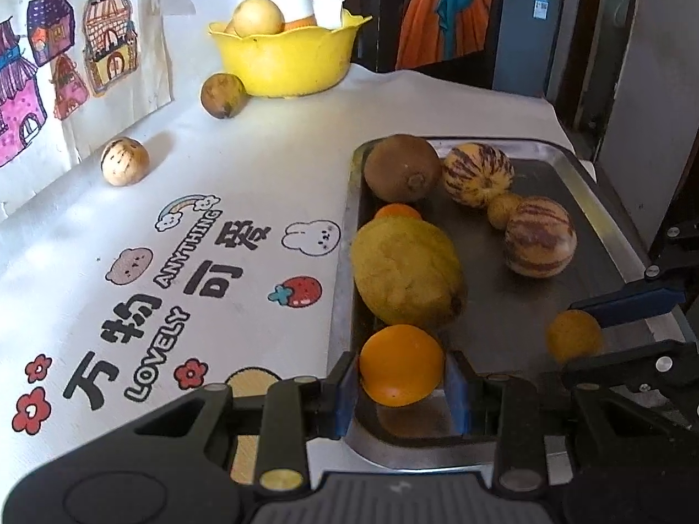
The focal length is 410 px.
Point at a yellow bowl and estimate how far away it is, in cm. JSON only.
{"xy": [287, 58], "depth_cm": 41.5}
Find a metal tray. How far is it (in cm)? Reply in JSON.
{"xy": [607, 267], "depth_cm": 25.6}
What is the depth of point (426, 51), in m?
0.973
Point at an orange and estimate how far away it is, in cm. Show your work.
Position in the image: (401, 364)
Endpoints: (402, 324), (402, 407)
Apparent span = 407 - 324 = 83 px
True span ≈ 3.3 cm
Distance = focal length · true span / apparent span = 410 · 3.3 / 83 = 16.3 cm
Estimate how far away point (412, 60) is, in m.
0.935
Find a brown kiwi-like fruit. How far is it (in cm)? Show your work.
Position in the image: (403, 168)
Endpoints: (363, 168), (442, 168)
Apparent span = 442 - 363 = 79 px
True span ≈ 5.6 cm
Distance = focal length · true span / apparent span = 410 · 5.6 / 79 = 29.1 cm
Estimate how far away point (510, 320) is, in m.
0.221
